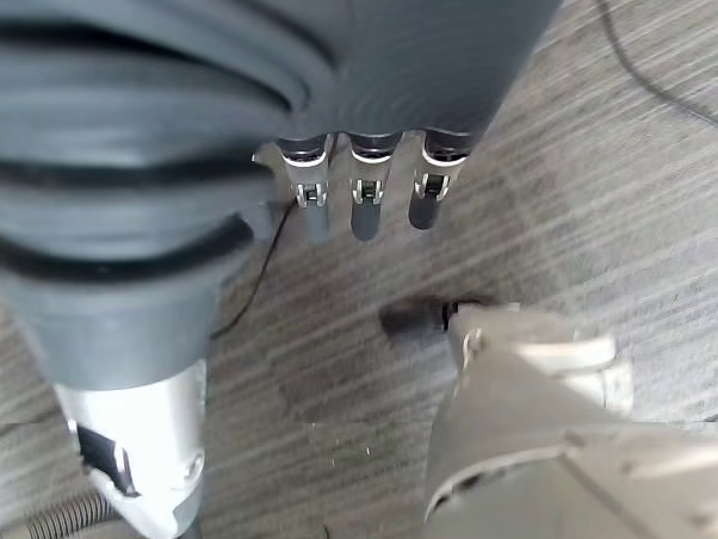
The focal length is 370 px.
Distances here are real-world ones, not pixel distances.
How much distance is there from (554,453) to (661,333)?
21.29 inches

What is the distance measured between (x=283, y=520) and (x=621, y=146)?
2.822 ft

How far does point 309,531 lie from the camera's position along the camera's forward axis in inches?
27.55

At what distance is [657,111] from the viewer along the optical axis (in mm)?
552

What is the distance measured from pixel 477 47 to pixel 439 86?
11mm

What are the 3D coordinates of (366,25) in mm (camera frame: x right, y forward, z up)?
(1, 55, 34)

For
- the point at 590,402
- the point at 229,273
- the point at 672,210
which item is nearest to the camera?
the point at 229,273

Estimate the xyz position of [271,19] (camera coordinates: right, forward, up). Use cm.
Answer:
(-1.1, 4.9, 3.1)

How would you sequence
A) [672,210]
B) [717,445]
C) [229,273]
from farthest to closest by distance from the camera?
[672,210] > [717,445] > [229,273]

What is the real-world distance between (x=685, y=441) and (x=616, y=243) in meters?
0.501

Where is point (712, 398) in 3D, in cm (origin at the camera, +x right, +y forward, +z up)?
(51.6, 56.1, -19.0)

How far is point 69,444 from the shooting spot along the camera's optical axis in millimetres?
802

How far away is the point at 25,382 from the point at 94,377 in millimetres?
1073

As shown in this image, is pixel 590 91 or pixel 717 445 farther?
pixel 590 91

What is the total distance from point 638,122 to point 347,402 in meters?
0.612

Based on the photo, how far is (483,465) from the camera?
0.589ft

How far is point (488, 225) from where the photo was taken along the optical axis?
60.2 centimetres

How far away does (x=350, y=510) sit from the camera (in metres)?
0.680

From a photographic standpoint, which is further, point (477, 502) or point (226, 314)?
point (226, 314)

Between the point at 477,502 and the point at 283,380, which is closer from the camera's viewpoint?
the point at 477,502

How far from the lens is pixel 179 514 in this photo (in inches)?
3.74

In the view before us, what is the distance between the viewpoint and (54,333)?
5.4cm

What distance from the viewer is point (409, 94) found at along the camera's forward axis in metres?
0.079
